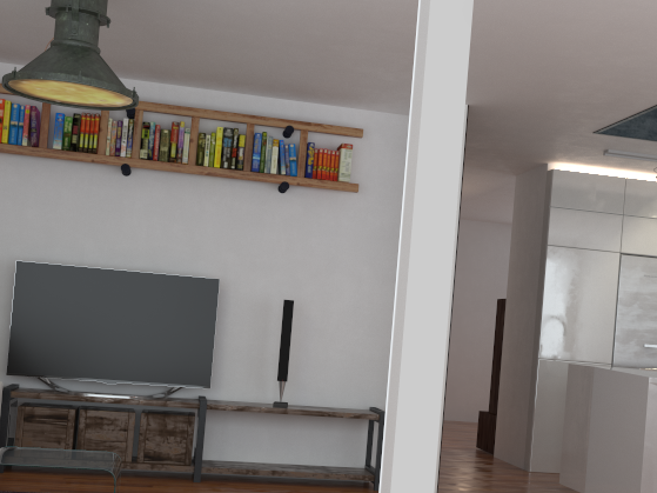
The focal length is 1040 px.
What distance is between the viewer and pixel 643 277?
27.6 ft

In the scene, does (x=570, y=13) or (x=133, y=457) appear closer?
(x=570, y=13)

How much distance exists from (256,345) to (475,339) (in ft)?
21.0

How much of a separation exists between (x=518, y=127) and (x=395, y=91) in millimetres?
1154

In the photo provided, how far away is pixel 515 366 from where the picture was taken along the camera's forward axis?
8.74m

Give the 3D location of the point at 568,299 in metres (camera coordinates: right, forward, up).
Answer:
(1.93, 8.28, -0.42)

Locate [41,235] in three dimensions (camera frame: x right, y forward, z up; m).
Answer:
(-1.80, 6.77, 0.06)

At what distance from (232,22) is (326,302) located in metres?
2.25

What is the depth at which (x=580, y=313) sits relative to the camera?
8292 millimetres

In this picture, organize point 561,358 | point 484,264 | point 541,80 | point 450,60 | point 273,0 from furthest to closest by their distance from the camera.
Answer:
point 484,264
point 561,358
point 541,80
point 273,0
point 450,60

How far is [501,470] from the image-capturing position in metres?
8.14

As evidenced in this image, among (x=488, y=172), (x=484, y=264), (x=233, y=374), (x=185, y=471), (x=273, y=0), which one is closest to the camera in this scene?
(x=273, y=0)

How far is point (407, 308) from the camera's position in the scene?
2.00m

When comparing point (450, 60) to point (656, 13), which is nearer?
point (450, 60)

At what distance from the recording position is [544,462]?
816 cm

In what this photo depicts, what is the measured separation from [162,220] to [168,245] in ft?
0.54

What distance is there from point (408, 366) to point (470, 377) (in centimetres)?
1106

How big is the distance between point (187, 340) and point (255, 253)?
2.45 feet

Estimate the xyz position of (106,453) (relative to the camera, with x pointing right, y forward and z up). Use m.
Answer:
(-1.02, 4.83, -0.95)

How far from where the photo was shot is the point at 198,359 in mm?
6669

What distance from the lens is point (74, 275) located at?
260 inches

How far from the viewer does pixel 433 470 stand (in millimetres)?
1989

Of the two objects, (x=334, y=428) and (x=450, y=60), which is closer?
(x=450, y=60)
